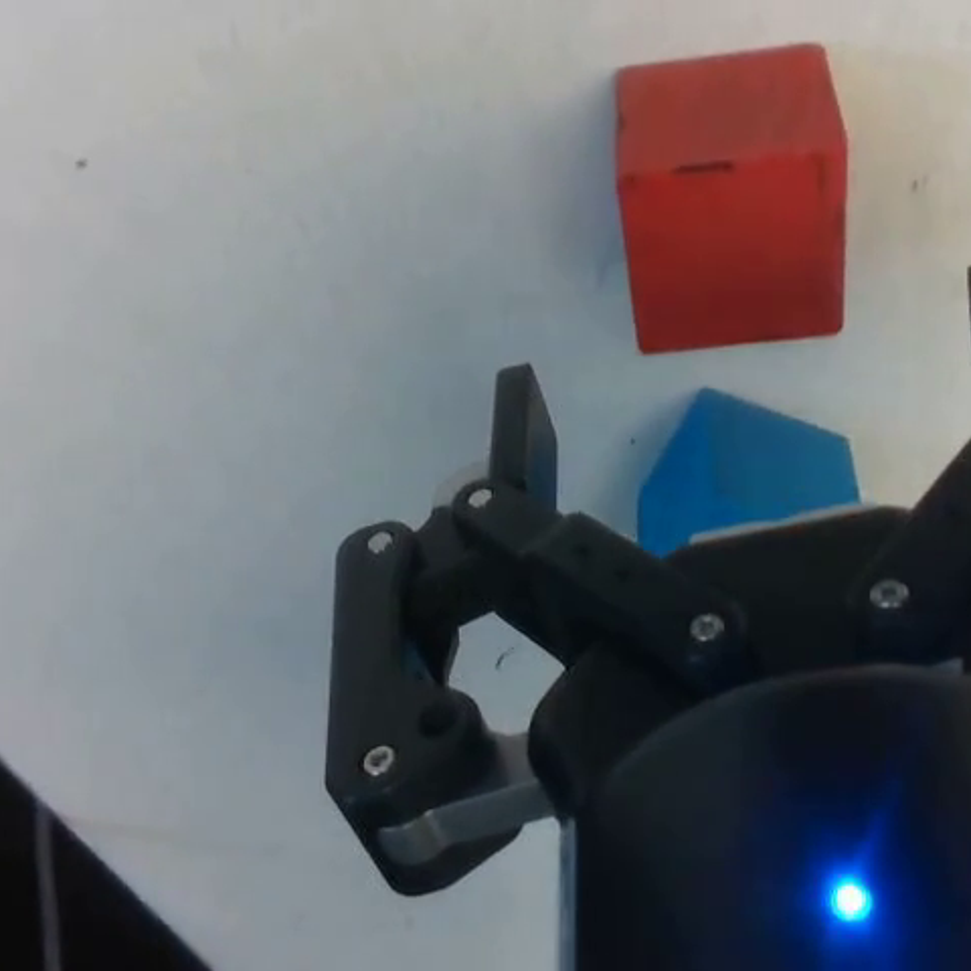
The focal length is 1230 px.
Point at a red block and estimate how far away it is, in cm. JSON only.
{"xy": [731, 193], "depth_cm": 26.1}
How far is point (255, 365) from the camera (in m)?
0.363
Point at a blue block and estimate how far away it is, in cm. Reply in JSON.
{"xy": [749, 472], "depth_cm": 34.2}
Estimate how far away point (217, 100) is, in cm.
30.5
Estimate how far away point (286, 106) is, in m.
0.305
